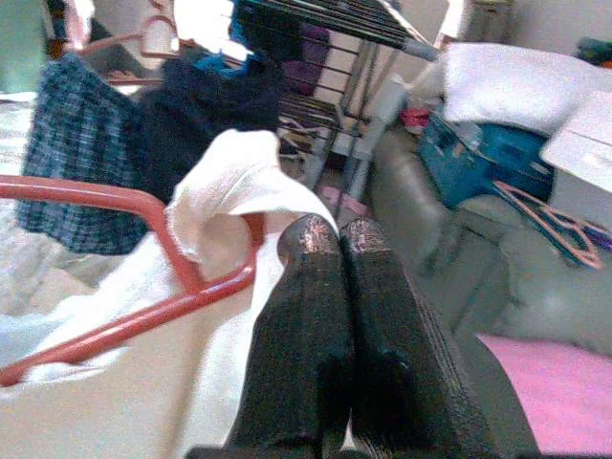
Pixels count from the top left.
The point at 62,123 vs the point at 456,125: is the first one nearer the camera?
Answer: yes
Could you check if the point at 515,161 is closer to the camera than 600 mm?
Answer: no
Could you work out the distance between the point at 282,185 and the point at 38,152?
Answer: 610 mm
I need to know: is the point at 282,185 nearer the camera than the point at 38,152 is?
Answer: yes
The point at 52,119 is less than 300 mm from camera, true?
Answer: no
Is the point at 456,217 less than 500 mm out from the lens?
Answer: no
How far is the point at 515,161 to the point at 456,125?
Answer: 249 mm
